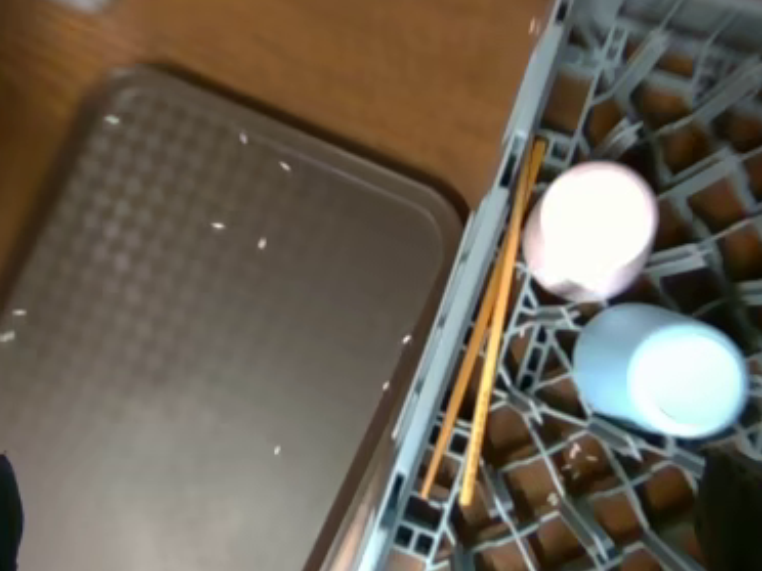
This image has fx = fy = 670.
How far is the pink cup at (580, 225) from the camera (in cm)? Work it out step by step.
Actual size ≈ 6.2 cm
Edge pixels: (536, 203), (646, 258)
Size in pixels = √((646 − 536)² + (258 − 203)²) = 123 px
Distance = focal length × actual size / size in pixels = 670 × 6.2 / 123 = 33.8 cm
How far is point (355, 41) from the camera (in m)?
0.471
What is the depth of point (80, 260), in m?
0.477
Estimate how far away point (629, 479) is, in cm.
41.2
